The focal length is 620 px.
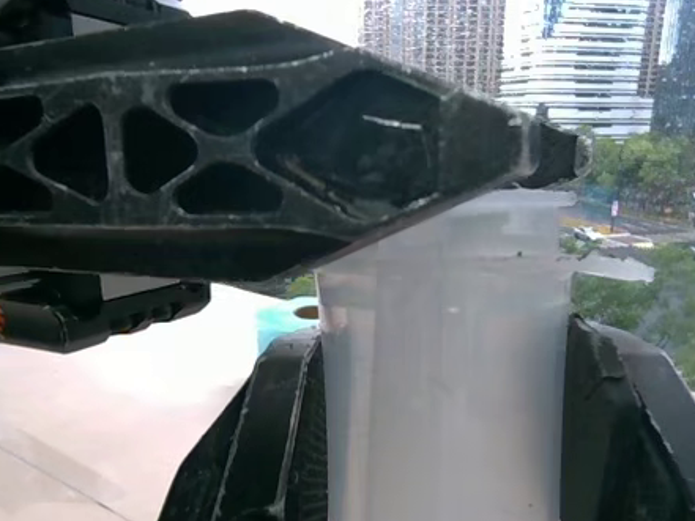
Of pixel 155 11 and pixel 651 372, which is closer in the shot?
pixel 651 372

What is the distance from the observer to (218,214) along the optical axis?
6.7 cm

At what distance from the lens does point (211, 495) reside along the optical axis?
61 mm

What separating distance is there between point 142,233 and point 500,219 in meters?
0.040

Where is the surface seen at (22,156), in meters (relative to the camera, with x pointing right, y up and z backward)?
(-0.035, 0.011, -0.069)

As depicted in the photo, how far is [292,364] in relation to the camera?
0.080 metres

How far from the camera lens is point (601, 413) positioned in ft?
0.227

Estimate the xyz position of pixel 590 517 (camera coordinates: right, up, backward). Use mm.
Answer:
(29, -31, -71)

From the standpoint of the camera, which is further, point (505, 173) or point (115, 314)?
point (115, 314)

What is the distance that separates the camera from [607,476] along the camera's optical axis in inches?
2.63

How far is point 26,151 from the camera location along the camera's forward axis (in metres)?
0.069

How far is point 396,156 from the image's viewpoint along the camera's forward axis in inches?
2.51

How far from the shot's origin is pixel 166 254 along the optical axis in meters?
0.070

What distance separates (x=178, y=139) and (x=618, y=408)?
0.055m

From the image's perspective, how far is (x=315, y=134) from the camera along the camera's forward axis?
0.209 feet

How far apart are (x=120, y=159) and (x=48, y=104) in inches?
0.42

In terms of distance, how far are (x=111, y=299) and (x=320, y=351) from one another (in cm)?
3.5

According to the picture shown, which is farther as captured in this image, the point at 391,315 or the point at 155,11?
the point at 155,11

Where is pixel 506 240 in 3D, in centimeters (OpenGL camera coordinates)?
(1.9, 0.2, -7.2)

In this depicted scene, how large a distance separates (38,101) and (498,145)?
0.049m
